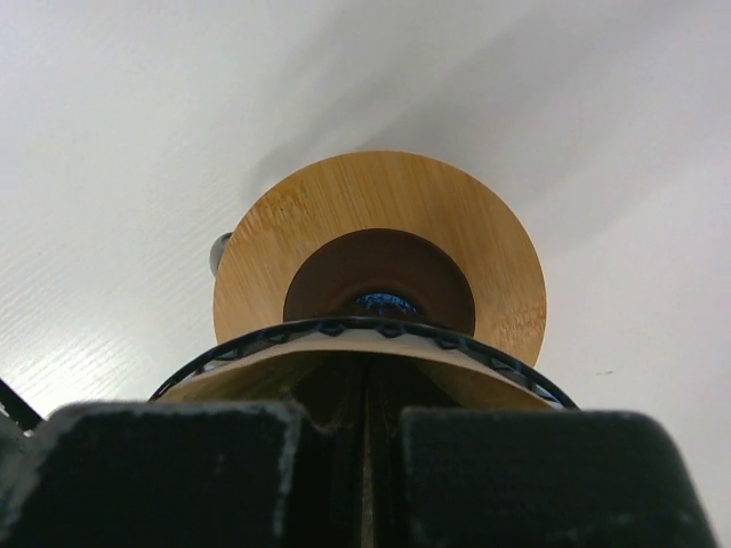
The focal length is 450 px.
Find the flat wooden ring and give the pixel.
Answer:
[377, 194]

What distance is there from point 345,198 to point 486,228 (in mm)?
46

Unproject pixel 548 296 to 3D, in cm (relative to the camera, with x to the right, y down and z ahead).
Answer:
(10.5, 1.1, 26.3)

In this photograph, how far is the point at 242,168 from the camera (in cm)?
24.8

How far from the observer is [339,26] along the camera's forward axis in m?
0.229

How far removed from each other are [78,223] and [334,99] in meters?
0.165

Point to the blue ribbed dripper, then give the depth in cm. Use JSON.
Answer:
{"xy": [331, 329], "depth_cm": 9.9}

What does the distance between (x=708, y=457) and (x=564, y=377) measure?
4.53 inches

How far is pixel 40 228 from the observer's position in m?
0.259

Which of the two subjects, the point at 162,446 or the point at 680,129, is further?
the point at 680,129

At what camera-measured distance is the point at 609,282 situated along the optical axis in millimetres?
260

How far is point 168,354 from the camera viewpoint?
27.6cm

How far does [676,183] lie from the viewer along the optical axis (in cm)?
24.6

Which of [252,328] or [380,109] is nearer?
[252,328]

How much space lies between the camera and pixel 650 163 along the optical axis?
0.244 metres

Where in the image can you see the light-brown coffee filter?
(503, 383)

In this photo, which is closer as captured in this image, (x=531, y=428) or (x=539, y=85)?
(x=531, y=428)

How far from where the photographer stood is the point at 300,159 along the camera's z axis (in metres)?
0.246

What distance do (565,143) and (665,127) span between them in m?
0.054

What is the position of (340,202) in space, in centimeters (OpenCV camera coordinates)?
(-1.0, -2.4, 14.5)
